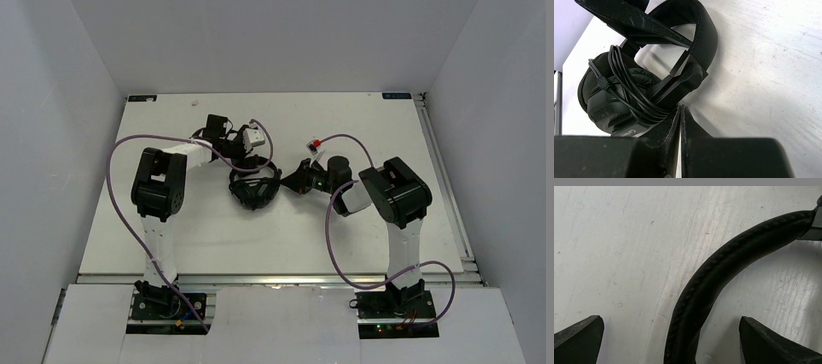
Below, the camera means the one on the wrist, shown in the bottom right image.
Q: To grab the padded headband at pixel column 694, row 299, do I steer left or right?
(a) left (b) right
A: b
